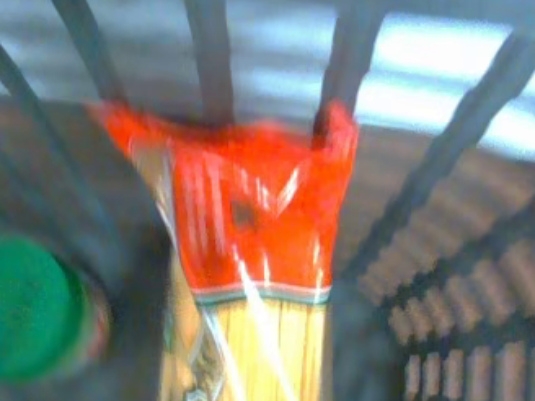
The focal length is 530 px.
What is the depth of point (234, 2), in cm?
13.1
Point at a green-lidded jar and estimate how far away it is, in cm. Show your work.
Location: (23, 307)
Edge pixels: (23, 238), (23, 380)
Size in pixels = 380 − 238 = 142 px
Actual size ≈ 6.4 cm
Depth = focal length × actual size ÷ size in pixels = 530 × 6.4 ÷ 142 = 23.9 cm
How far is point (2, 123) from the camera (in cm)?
21.3
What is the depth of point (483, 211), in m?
0.177
